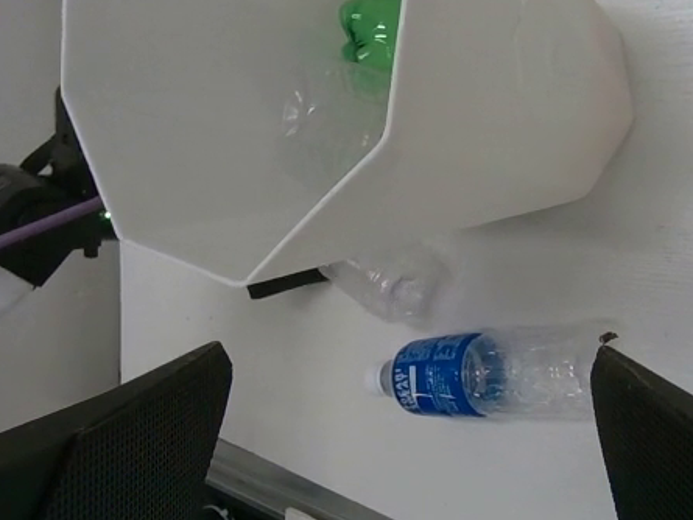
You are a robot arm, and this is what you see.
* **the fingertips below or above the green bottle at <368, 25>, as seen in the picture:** Below
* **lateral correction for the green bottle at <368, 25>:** Left
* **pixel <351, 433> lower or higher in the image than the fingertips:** Lower
